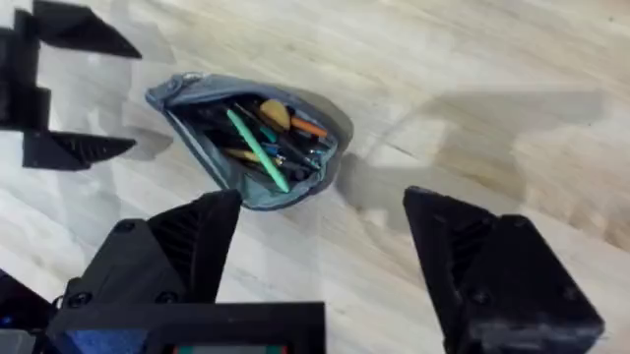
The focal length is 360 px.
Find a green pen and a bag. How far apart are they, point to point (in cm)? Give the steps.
Green pen: pixel (277, 175), depth ≈ 39.2 cm
Bag: pixel (191, 94), depth ≈ 36.0 cm
Difference in the image plane ≈ 11.5 cm
Depth difference = 39.2 - 36.0 = 3.2 cm
Straight-line distance = sqrt(difference in the image plane^2 + depth difference^2) = sqrt(11.5^2 + 3.2^2) = 11.9 cm
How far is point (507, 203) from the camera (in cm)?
37.5
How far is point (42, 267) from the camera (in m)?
0.569
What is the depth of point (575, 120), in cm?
35.2
